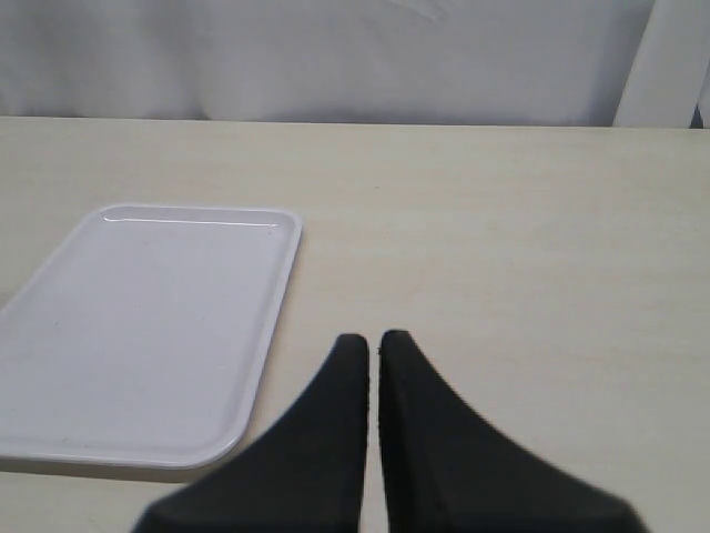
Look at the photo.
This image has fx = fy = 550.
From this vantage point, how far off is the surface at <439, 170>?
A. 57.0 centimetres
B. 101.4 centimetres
A
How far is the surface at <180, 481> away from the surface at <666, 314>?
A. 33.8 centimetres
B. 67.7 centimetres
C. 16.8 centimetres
A
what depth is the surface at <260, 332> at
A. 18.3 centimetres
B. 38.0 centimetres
B
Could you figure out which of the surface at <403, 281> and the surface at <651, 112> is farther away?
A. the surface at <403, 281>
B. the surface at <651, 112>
B
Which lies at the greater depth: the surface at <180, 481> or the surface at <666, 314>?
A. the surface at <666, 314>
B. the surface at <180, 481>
A
